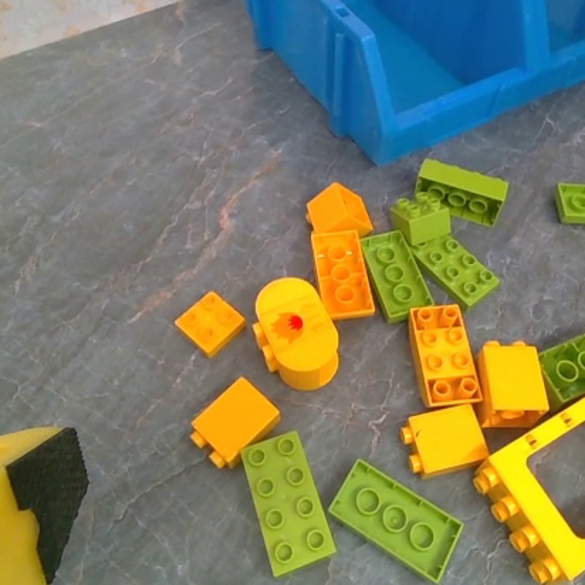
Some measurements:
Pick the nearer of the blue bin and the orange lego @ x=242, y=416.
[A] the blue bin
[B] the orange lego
B
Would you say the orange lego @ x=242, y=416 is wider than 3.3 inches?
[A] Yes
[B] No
B
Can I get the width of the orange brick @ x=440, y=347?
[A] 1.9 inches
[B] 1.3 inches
B
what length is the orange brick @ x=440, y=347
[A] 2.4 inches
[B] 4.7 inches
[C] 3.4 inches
A
